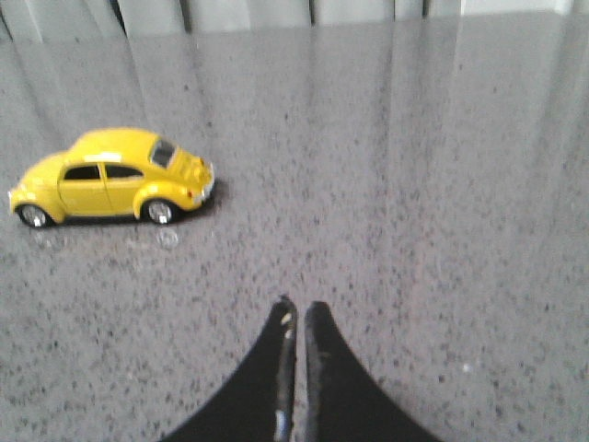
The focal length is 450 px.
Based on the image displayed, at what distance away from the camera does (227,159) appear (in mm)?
304

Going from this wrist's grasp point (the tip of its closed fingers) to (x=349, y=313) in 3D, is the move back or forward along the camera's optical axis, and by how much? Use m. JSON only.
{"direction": "forward", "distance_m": 0.068}

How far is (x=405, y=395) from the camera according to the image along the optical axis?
0.154m

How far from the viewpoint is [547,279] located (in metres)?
0.194

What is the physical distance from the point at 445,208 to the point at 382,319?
8.7 centimetres

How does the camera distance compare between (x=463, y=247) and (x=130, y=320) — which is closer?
(x=130, y=320)

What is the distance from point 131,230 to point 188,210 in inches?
1.26

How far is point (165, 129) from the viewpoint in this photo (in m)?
0.351

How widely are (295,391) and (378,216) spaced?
0.148 meters

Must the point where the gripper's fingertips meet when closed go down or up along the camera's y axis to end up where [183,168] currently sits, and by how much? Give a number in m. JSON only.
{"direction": "up", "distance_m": 0.055}

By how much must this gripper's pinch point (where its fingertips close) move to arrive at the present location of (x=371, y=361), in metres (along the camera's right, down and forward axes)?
(0.026, 0.023, 0.049)

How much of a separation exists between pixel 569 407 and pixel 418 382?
0.156 feet

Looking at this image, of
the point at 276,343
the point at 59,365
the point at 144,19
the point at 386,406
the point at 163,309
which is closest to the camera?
the point at 386,406

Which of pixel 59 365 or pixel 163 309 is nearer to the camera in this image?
pixel 59 365

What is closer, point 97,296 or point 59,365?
point 59,365

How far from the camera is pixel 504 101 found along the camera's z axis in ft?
1.149

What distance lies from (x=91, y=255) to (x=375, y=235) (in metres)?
0.143

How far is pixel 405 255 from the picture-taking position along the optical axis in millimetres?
213

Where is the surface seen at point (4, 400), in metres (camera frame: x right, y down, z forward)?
(-0.105, 0.068, 0.163)

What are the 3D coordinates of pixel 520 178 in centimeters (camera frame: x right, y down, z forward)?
(12.8, -1.9, 26.1)

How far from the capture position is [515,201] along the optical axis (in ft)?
0.795

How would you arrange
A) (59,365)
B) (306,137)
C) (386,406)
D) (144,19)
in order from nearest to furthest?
(386,406) < (59,365) < (306,137) < (144,19)

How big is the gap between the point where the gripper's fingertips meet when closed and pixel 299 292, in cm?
8.0

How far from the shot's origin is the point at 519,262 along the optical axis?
20.3 cm

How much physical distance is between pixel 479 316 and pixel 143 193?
17.0 centimetres

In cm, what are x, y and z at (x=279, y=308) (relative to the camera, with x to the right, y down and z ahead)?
(-0.5, 2.3, 10.9)

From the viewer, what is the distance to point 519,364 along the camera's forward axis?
16.1 centimetres
